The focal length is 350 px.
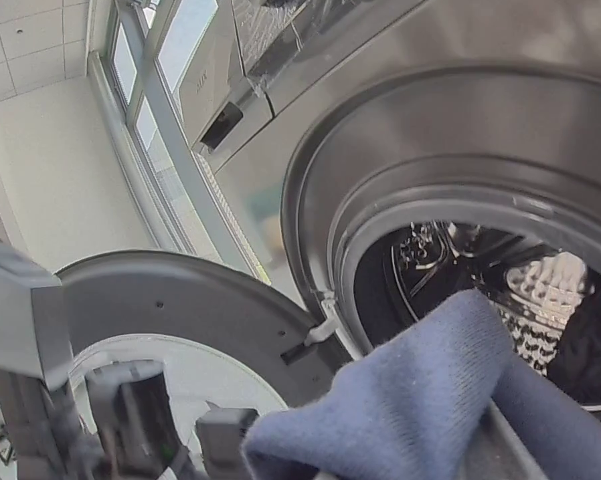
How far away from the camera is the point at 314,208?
0.306 m

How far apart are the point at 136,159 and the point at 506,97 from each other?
362.8 centimetres

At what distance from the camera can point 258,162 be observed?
0.336 metres

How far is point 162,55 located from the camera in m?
2.221

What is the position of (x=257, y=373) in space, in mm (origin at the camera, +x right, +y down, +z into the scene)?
(-50, 142, 382)

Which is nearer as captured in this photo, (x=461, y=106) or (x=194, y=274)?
(x=461, y=106)

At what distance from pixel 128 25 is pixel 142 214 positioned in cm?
170.8

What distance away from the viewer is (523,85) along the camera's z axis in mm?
116

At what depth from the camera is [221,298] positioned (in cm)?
37.2

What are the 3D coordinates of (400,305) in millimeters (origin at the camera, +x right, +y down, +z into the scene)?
(109, 77, 384)

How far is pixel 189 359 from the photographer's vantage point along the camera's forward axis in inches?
14.91

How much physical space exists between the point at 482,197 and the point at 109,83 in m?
3.801

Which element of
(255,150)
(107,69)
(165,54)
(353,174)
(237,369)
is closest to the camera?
(353,174)

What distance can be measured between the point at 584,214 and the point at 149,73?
2766 millimetres

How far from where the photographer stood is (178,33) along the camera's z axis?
6.220 ft

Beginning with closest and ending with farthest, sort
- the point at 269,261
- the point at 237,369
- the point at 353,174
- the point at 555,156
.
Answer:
the point at 555,156
the point at 353,174
the point at 237,369
the point at 269,261

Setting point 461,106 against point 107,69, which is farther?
point 107,69

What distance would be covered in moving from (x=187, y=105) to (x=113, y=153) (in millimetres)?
3326

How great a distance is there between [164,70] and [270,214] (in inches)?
95.16

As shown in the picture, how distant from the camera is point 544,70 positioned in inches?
4.11

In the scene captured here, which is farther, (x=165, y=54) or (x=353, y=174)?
(x=165, y=54)

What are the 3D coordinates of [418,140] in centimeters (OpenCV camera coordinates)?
(6.5, -5.6, 18.1)

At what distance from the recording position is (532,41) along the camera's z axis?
0.101 m
